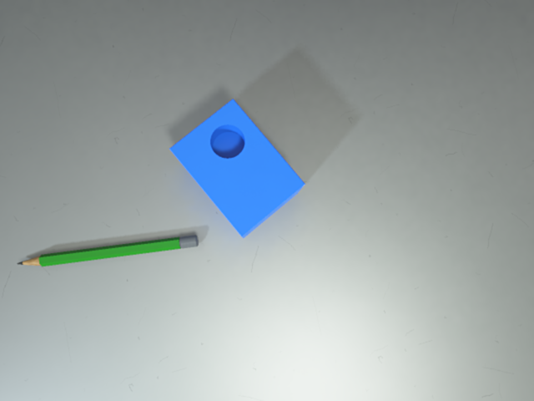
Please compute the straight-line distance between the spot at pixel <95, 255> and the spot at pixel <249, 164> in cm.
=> 13.7
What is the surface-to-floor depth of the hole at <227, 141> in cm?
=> 1.7
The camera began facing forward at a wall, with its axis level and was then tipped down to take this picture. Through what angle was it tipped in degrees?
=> 83
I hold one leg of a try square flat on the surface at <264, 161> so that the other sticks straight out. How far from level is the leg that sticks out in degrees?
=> 90
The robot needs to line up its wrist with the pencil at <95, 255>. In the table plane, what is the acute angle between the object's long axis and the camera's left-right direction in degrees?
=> 7
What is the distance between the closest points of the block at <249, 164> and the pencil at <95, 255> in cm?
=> 2.6
